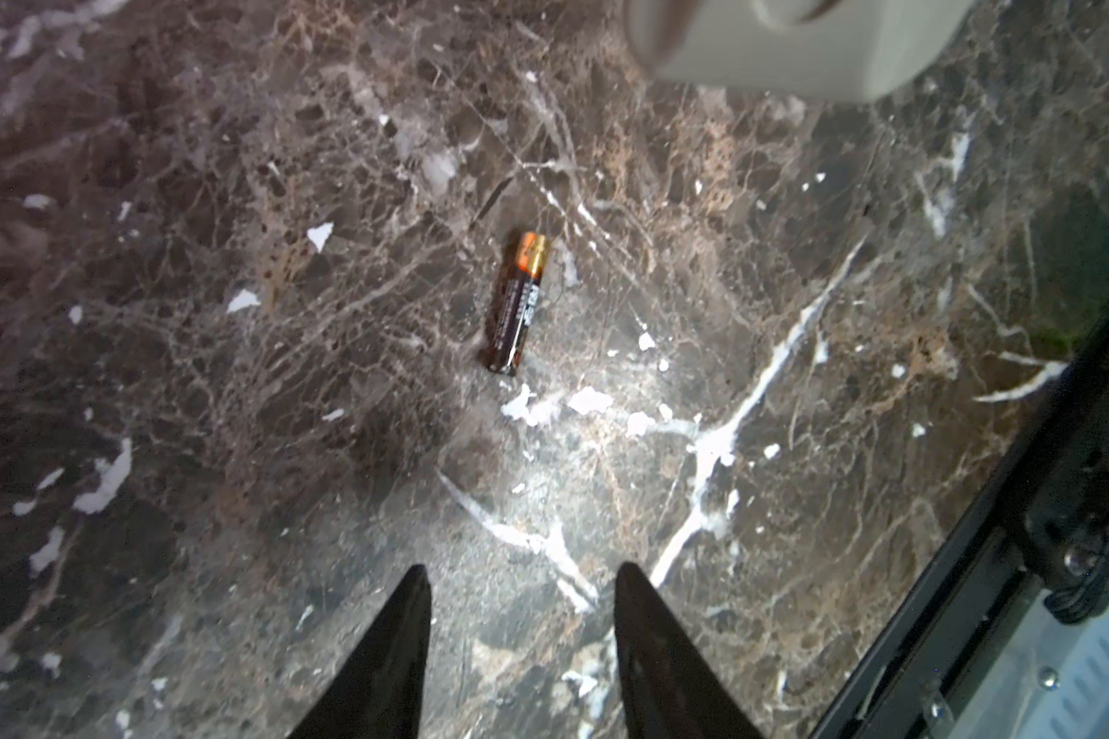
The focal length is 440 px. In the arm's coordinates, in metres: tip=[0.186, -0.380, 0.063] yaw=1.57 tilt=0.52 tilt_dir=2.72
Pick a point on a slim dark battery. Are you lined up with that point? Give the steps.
Slim dark battery: pixel (521, 291)
Where the gripper would land: (480, 505)
Offset right in the picture ≈ 0.012 m
Offset up in the picture ≈ 0.064 m
Picture right, in the arm's axes = (cos(yaw), sin(yaw)) = (cos(1.57), sin(1.57)) = (0.001, 1.000)
Picture up, in the arm's axes = (-sin(yaw), cos(yaw)) = (-1.000, 0.001)
Move = offset right · picture right + offset up · picture up = 0.012 · (0.001, 1.000) + 0.064 · (-1.000, 0.001) = (-0.064, 0.012) m
Target = tip + move = (0.186, -0.380) + (-0.064, 0.012) = (0.122, -0.368) m
Length of the move = √((-0.064)² + 0.012²) = 0.065 m
Lined up (within 0.02 m)? 0.065 ≥ 0.02, so no
